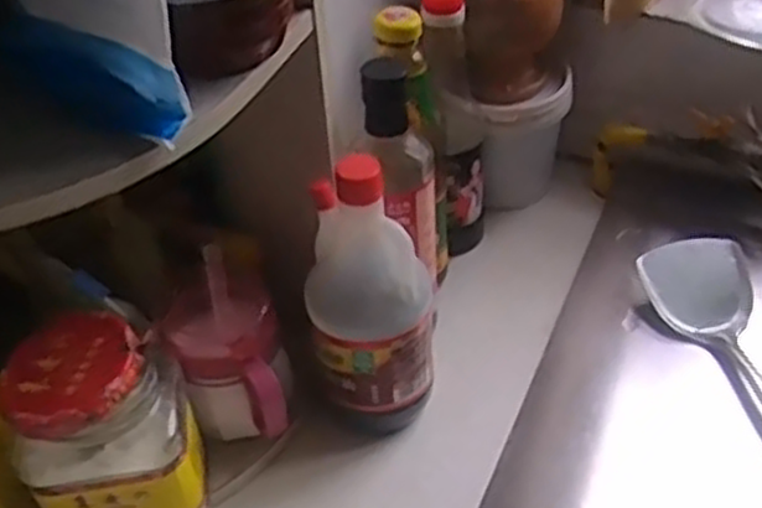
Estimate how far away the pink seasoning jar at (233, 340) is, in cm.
64.9
